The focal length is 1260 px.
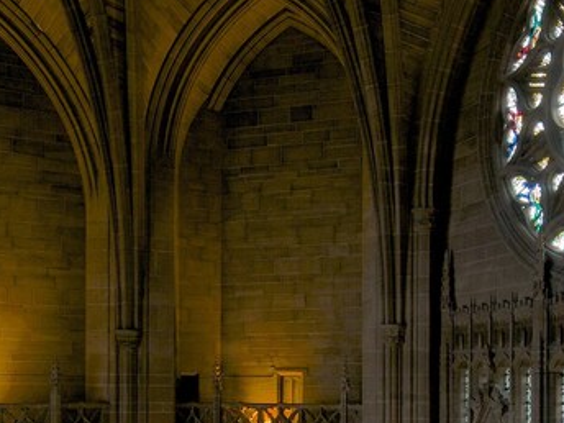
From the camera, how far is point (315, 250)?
15.7 m

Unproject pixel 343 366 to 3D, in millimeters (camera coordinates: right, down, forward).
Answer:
(725, 1814, 14755)

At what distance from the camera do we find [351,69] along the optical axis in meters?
12.8

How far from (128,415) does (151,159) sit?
2.97m

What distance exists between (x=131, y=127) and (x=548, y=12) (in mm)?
5270

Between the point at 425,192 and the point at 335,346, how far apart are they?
350cm

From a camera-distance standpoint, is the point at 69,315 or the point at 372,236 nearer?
the point at 372,236

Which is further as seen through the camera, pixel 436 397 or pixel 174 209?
pixel 174 209

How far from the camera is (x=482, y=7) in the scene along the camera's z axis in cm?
1223

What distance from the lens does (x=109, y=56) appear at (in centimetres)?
1429

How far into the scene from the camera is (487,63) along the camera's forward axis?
481 inches

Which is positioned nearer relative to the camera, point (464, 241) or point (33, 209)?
point (464, 241)

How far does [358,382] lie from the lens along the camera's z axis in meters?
15.1

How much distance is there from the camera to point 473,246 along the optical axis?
12320 millimetres

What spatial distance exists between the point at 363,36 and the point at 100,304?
495 centimetres

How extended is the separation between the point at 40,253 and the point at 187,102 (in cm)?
278

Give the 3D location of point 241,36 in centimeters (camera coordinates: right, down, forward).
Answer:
(-48, -209, 1506)

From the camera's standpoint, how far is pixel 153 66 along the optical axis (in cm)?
1483

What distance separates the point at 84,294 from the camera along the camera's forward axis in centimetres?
1619

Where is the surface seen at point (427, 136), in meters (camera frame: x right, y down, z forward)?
(1.47, -0.76, 12.66)

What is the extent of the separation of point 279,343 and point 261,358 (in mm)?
313
